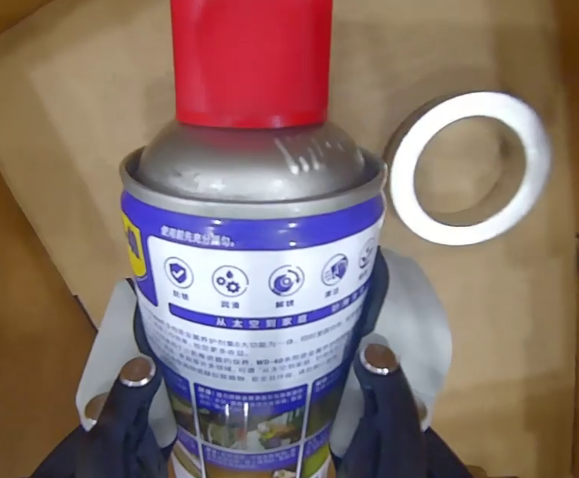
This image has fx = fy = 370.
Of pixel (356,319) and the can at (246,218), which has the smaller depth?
can at (246,218)
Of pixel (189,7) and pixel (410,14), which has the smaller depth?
pixel (189,7)
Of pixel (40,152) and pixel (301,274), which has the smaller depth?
pixel (301,274)
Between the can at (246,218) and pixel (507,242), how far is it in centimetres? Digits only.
11.9
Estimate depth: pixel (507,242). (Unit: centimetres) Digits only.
14.5
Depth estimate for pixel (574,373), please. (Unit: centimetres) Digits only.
16.5
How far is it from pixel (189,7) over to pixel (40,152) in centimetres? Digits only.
11.7
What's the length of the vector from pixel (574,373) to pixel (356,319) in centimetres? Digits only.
14.2
